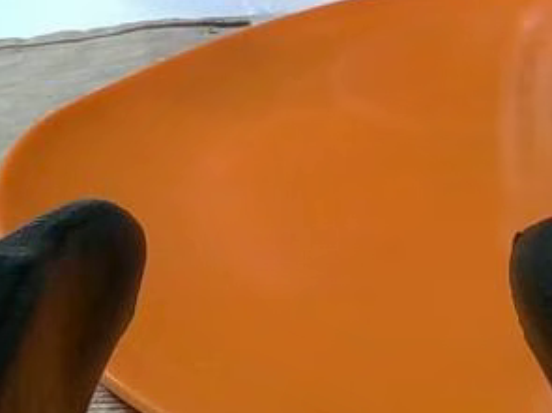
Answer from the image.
What's the depth to pixel (4, 352)? Measure in mm. Return JSON.
Answer: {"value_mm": 67}
For the log: distance between pixel (101, 36) and pixel (115, 19)? Measure in mm. Return JSON.
Answer: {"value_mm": 27}
how far between pixel (4, 352) and pixel (537, 58)
Measure in mm. Return JSON.
Answer: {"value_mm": 227}
